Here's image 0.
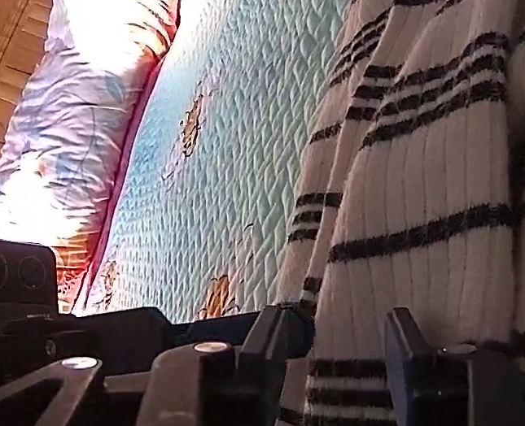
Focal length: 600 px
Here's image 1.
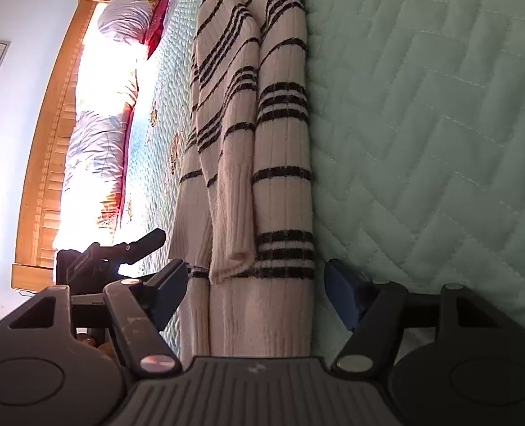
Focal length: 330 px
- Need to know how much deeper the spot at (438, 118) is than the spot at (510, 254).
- 1.1 in
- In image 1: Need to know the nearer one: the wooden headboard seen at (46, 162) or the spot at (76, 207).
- The spot at (76, 207)
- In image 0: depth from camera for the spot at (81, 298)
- 41.5 in
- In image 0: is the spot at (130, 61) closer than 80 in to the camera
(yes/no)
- Yes
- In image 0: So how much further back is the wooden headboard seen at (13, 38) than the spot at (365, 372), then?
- 47.8 in
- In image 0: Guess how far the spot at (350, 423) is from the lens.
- 7.1 in
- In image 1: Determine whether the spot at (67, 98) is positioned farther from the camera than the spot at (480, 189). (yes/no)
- Yes
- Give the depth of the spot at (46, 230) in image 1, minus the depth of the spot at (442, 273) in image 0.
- 44.9 in
